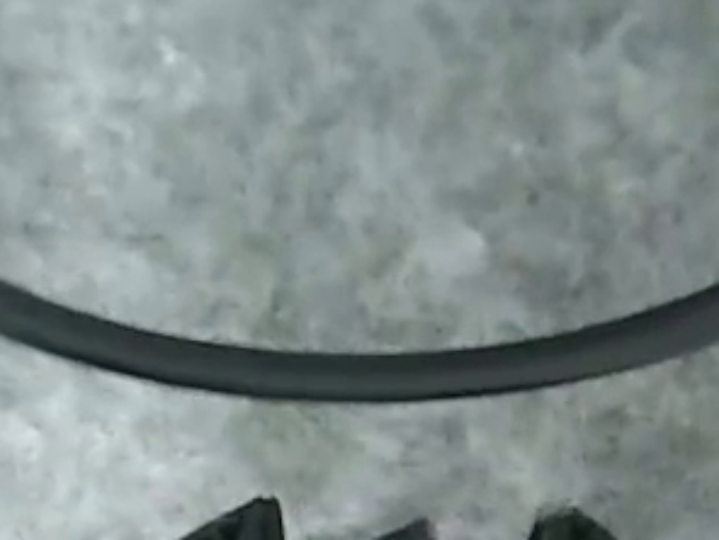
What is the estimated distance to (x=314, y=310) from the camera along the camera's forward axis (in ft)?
0.40

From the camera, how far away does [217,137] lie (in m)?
0.12

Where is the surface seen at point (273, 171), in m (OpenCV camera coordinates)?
(-0.009, -0.010, 0.117)

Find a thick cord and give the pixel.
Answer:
[375, 358]

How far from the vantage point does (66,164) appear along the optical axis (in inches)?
4.69

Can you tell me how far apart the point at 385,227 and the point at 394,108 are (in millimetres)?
12

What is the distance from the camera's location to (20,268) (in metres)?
0.12

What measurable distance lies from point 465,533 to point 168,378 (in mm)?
52

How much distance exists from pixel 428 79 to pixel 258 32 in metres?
0.02

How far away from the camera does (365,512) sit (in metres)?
0.12

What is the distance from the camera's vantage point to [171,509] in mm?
127

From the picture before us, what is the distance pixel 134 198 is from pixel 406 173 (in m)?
0.03

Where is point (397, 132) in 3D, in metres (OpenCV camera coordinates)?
(0.004, -0.014, 0.116)

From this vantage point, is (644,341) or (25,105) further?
(25,105)

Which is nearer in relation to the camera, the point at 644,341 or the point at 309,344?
the point at 644,341

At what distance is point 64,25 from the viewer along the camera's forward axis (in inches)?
4.56

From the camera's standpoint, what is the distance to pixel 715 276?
0.382 ft
